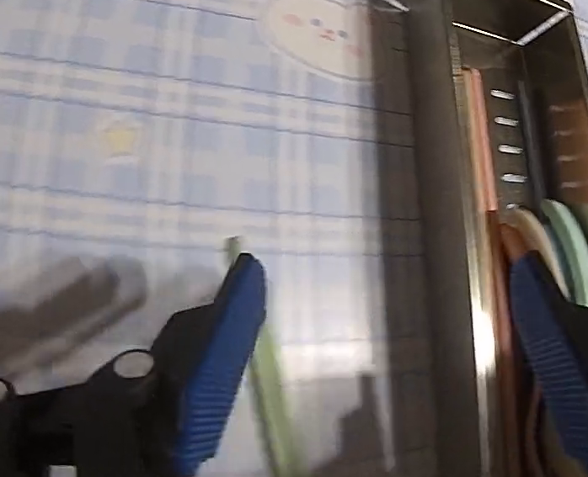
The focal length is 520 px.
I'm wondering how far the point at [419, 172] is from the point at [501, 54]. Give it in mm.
I get 101 millimeters.
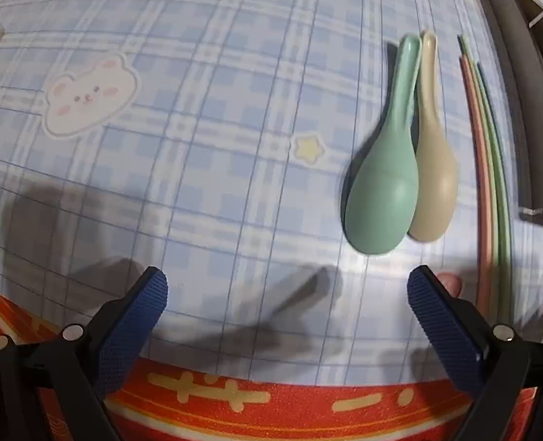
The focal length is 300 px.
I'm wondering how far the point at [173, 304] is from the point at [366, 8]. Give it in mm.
I get 236 millimeters.
